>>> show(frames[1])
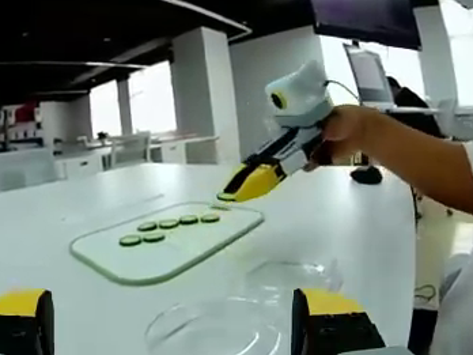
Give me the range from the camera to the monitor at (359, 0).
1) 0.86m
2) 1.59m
1
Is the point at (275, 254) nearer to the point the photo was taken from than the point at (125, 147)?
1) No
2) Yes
2
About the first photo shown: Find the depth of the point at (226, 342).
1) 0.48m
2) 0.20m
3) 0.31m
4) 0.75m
2
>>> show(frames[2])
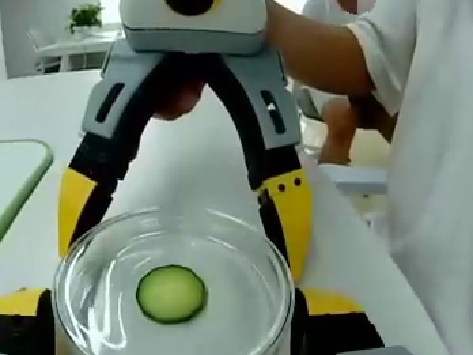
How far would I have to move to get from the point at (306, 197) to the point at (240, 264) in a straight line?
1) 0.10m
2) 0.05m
2
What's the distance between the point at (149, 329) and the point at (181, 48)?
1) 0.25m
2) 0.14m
2
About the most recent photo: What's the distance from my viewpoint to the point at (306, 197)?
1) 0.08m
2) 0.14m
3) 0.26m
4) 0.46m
2
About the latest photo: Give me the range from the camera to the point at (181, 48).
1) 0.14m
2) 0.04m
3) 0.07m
1
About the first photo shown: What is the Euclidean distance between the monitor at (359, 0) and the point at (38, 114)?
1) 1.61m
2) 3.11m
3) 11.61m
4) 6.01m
4
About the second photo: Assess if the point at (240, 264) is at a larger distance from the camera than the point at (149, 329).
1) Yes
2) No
1
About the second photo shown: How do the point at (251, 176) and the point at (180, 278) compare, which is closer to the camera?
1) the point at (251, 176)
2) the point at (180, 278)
2
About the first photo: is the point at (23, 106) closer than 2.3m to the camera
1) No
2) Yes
1
